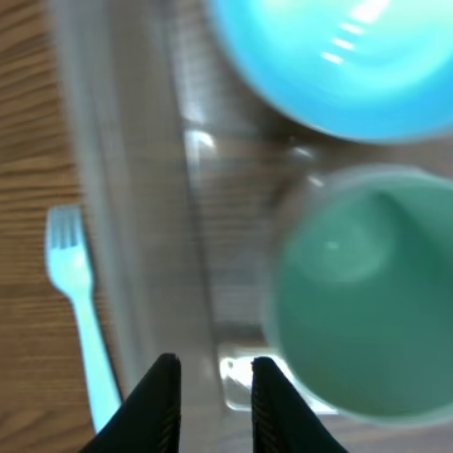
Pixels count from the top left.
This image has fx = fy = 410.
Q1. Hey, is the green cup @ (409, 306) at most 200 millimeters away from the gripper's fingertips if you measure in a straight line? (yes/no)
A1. yes

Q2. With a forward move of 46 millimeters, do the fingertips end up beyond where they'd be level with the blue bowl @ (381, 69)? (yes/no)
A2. no

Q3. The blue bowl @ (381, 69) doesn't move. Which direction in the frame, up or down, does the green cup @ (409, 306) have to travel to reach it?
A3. up

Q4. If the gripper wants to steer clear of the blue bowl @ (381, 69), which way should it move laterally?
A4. left

